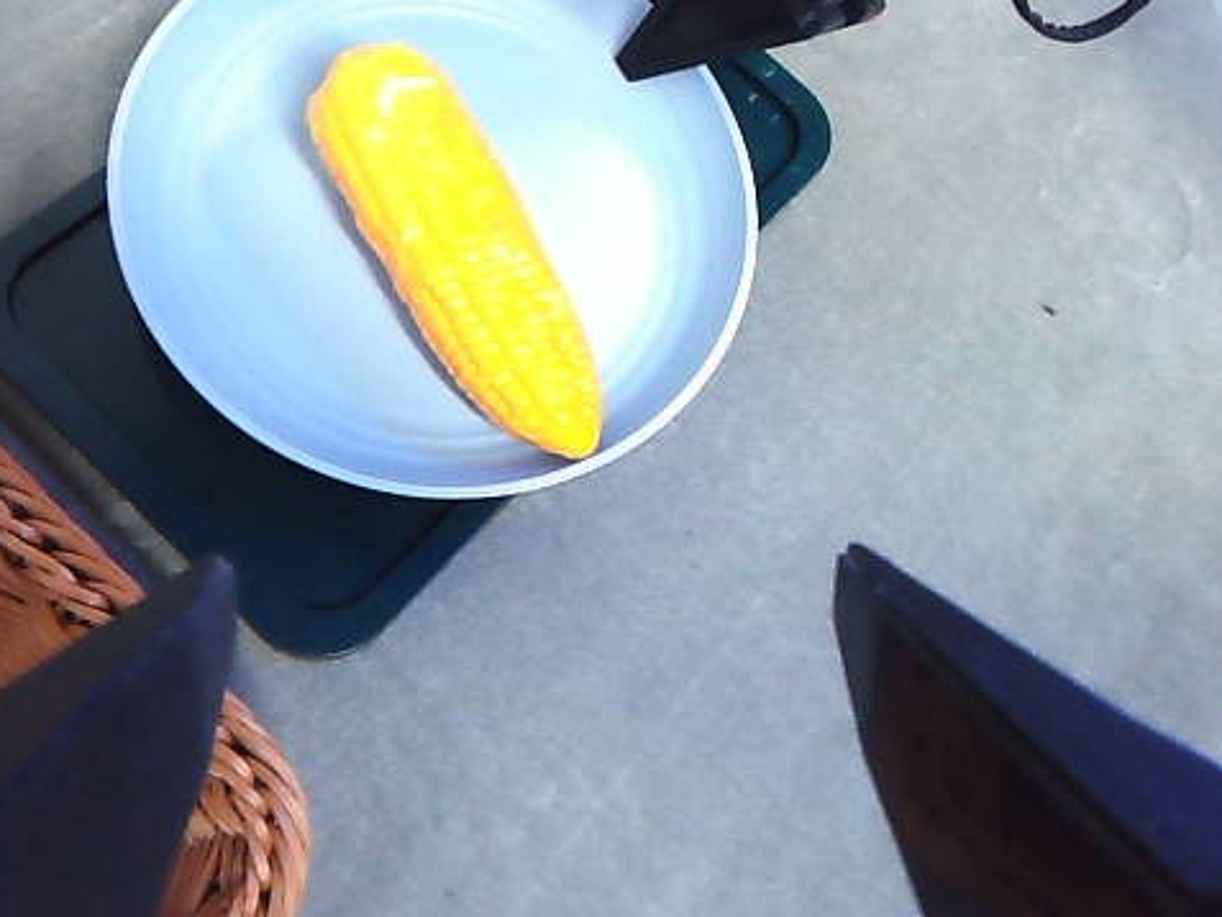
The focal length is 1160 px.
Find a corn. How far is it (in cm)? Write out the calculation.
Position in the image: (413, 167)
Edges: (346, 51), (580, 457)
Apparent span = √((580 - 346)² + (457 - 51)²) = 469 px
Physical span ≈ 15.1 cm
Depth = focal length × physical span / apparent span = 1160 × 15.1 / 469 = 37.3 cm
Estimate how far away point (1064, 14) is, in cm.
48.9
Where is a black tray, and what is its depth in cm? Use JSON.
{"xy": [329, 557], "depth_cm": 34.2}
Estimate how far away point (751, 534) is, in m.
0.373
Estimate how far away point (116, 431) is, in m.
0.342
